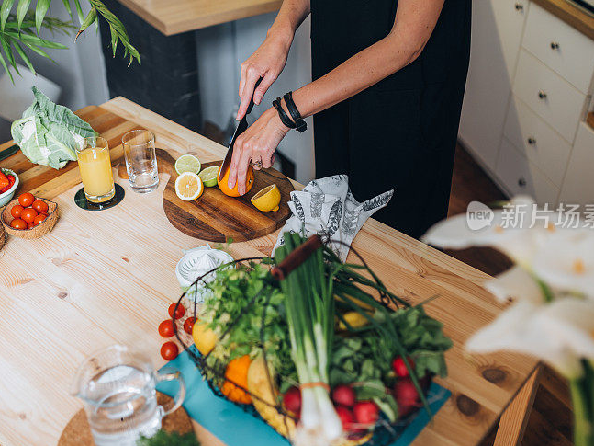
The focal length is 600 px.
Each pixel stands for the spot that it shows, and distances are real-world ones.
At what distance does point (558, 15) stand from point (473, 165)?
3.30 ft

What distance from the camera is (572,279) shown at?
55cm

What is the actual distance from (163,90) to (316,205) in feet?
5.63

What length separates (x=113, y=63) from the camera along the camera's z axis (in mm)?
2872

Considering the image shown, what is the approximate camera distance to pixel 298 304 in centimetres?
87

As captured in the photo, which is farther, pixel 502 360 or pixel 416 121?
pixel 416 121

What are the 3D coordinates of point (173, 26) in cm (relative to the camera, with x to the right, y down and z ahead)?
(-44, -71, 215)

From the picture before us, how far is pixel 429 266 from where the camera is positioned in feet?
4.18

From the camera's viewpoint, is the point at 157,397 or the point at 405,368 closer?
the point at 405,368

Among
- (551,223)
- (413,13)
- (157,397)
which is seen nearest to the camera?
(551,223)

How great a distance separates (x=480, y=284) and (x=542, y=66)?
1663 millimetres

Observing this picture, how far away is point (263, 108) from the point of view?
10.0ft

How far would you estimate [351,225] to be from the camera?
4.41 feet

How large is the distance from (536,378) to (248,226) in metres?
0.67

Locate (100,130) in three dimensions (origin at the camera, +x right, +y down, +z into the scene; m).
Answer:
(-0.56, -0.26, 1.68)

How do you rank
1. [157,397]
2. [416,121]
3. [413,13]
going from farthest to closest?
[416,121] > [413,13] > [157,397]

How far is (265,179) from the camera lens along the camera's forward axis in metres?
1.51

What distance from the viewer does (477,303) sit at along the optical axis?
118 centimetres

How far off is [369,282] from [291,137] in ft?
6.71

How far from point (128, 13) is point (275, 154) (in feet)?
3.18

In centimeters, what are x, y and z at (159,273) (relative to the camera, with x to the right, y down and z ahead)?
(-29, 11, 126)

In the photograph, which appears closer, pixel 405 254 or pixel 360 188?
pixel 405 254

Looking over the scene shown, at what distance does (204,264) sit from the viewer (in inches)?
46.1
